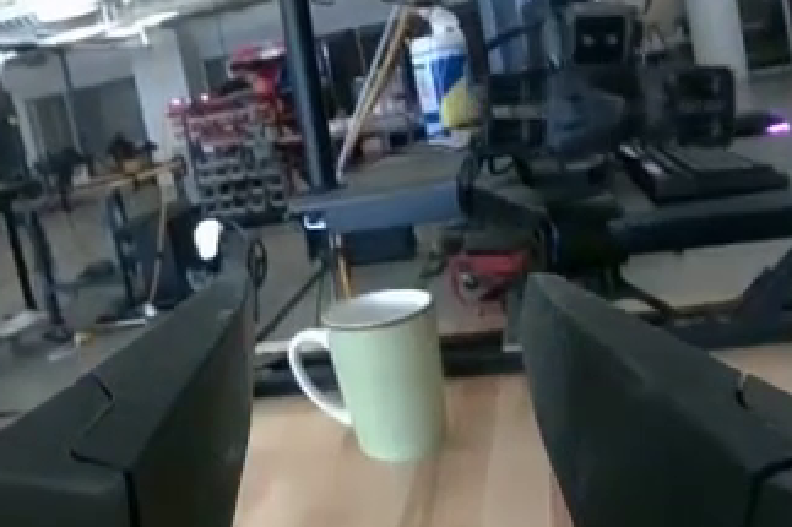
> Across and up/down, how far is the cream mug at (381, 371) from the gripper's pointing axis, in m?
right 0.031 meters, then down 0.258 meters
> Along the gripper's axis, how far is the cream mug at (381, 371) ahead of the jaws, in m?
0.365 meters
